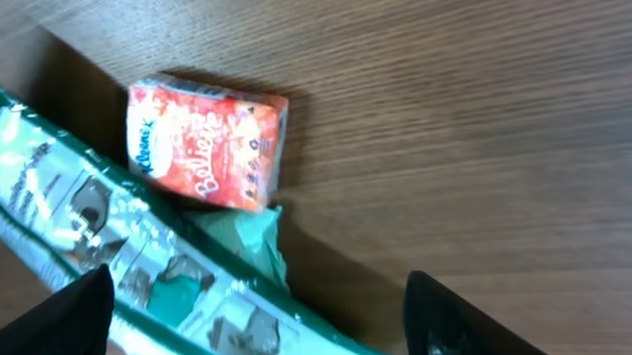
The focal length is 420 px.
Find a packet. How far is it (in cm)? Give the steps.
Pixel: (203, 128)
Edges: (127, 127), (280, 156)
Apparent span = √((280 - 127)² + (156 - 127)²) = 156 px
Physical span ≈ 7.6 cm
Depth = focal length × physical span / apparent span = 420 × 7.6 / 156 = 20.5 cm
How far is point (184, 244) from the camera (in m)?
0.199
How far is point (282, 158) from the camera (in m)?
0.216
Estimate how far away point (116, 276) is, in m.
0.211
